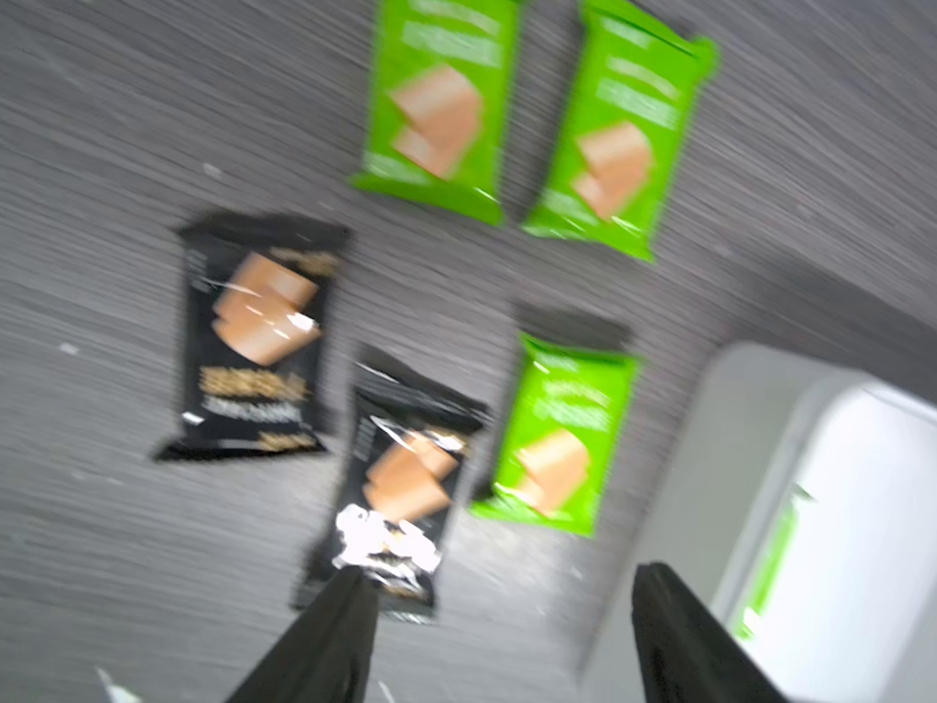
(1) The bright green packet located at [575, 386] is to the right of the end effector, true?
Solution: yes
(2) How far would my fingertips travel in a straight line to get to the black packet located at [260, 261] (meters)?
Solution: 0.115 m
(3) Give the depth of the bright green packet located at [575, 386] relative to the camera. I need it in meters.
Solution: 0.175 m
